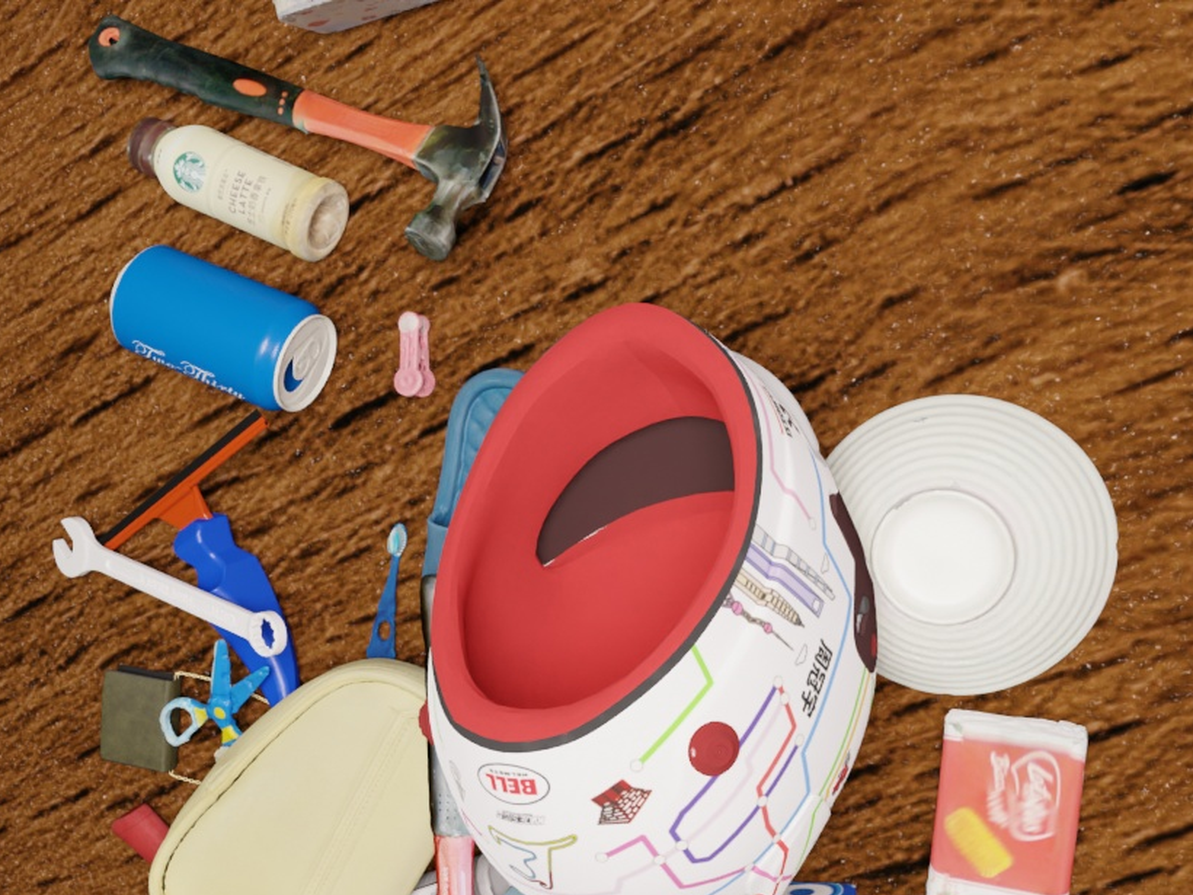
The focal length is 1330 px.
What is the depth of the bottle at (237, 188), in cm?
92.2
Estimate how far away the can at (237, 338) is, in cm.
92.3
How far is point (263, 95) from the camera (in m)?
0.871
